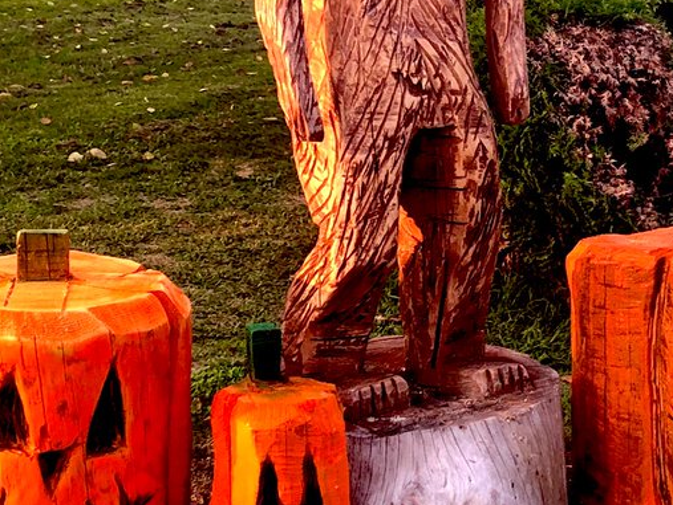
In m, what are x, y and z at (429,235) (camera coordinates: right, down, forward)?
(0.24, -0.05, 3.37)

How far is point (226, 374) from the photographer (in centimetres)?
476

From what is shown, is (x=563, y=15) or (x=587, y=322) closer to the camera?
(x=587, y=322)

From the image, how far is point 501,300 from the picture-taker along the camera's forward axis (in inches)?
213

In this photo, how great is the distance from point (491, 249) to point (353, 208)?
0.43 metres

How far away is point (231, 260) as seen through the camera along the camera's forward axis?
6.02 m

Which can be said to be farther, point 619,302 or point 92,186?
point 92,186

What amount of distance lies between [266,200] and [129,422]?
13.2ft

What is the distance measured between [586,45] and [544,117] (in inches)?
16.9

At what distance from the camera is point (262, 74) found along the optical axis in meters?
9.53

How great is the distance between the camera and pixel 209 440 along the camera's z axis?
4.31 m

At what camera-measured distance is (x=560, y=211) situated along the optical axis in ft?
16.7

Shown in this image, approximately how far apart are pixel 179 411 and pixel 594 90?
2.66 meters

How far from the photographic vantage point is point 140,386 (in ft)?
9.64

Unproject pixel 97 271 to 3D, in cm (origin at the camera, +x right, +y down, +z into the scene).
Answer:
(-58, 4, 323)

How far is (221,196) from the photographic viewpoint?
6965mm

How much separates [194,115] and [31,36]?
8.28 feet

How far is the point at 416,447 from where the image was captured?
312cm

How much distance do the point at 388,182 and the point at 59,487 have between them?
104cm

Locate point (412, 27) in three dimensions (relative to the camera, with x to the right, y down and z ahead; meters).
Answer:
(0.19, -0.55, 3.16)

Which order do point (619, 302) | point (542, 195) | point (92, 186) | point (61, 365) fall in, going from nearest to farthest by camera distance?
point (61, 365) < point (619, 302) < point (542, 195) < point (92, 186)

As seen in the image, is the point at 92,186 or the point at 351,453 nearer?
the point at 351,453

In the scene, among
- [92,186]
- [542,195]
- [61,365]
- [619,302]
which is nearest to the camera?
[61,365]
